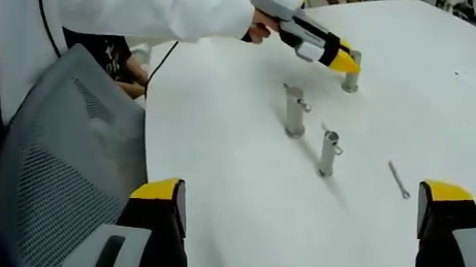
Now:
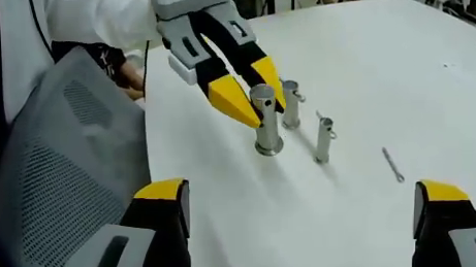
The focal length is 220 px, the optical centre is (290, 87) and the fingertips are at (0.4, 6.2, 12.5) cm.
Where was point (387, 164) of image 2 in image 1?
[393, 179]
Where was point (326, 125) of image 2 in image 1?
[332, 139]
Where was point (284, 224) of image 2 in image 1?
[283, 236]
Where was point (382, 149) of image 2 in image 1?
[388, 163]
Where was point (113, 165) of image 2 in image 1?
[109, 167]
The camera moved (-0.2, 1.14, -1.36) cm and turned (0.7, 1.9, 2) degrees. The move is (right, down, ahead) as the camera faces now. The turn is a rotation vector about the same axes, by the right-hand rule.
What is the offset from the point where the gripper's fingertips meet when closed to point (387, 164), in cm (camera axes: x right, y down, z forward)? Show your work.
In image 1: (393, 179)
Lens distortion: too large to triangulate
Depth by eye ≈ 23.2 cm
Right of the camera ≈ 11.6 cm
Down from the camera ≈ 9.1 cm
Offset = (right, down, depth) - fingertips = (11.6, 9.1, 23.2) - (0.4, 6.2, 12.5) = (11.2, 2.9, 10.7) cm
If I closed now, would that point be between the fingertips? no
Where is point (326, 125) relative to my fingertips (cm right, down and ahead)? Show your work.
In image 1: (332, 139)
Lens distortion: too large to triangulate
Depth by eye ≈ 20.4 cm
Right of the camera = (x - centre x) * depth / focal length = (326 - 290) * 20.4 / 220 = 3.3 cm
Down from the camera = (y - centre y) * depth / focal length = (125 - 87) * 20.4 / 220 = 3.5 cm
Offset = (right, down, depth) - fingertips = (3.3, 3.5, 20.4) - (0.4, 6.2, 12.5) = (2.9, -2.7, 7.9) cm
If I closed now, would that point be between the fingertips? no
